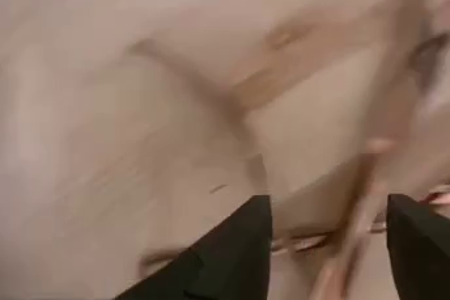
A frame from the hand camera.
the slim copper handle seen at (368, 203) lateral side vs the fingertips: Right.
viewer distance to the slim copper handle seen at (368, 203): 16.9cm.
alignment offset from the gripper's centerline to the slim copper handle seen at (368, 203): Right: 2.3cm, down: 2.6cm.
